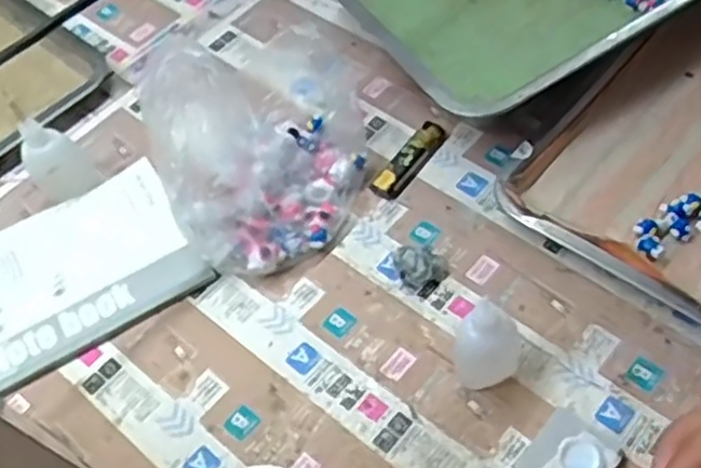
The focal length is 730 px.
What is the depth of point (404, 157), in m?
0.601
